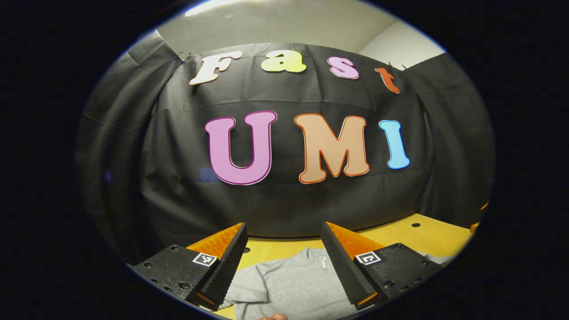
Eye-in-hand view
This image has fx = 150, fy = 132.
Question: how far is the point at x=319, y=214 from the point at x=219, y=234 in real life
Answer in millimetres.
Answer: 566 mm

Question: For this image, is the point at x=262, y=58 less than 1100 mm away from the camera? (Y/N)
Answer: Y

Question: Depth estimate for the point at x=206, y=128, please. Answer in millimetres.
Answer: 544 mm

